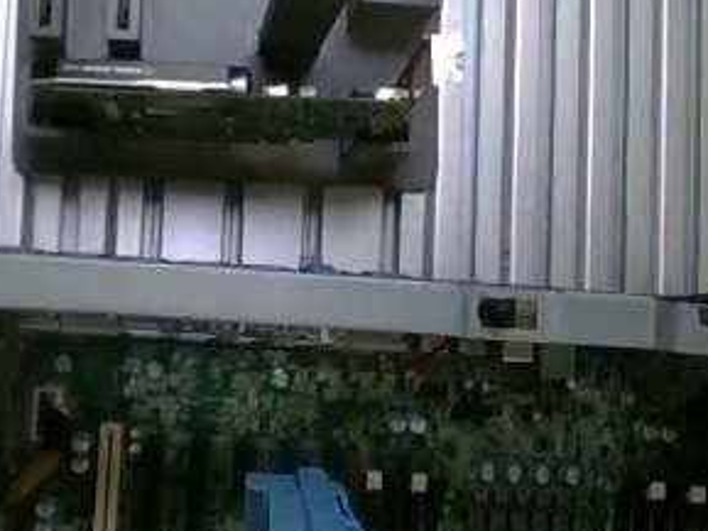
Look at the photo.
| point-to-point distance the surface at (x=194, y=160)–the surface at (x=253, y=363) | 102 millimeters |
| the surface at (x=91, y=84) camera distance | 385 millimeters |
| depth reading for the surface at (x=253, y=363) | 446 millimeters |
